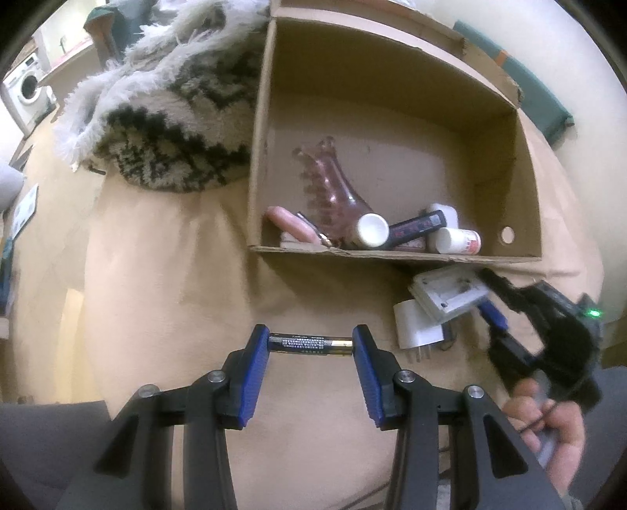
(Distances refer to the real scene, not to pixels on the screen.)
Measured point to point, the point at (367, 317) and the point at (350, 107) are 0.219 metres apart.
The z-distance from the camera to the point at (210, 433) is 0.048 metres.
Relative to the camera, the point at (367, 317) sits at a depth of 0.200 metres.
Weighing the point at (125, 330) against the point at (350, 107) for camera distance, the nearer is the point at (125, 330).
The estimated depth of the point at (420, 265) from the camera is 0.213 metres.
